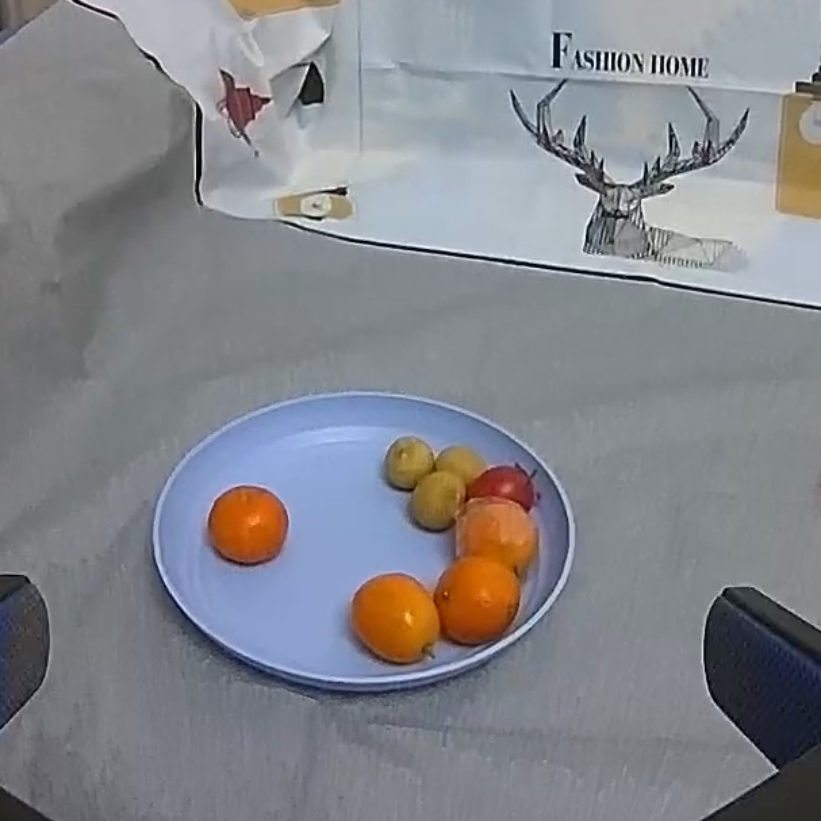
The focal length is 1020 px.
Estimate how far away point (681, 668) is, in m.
0.411
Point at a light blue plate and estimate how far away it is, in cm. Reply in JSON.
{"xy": [277, 613], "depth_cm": 44.2}
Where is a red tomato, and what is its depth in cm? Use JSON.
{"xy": [503, 484], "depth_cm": 48.1}
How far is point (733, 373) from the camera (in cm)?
59.2
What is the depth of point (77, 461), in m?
0.532
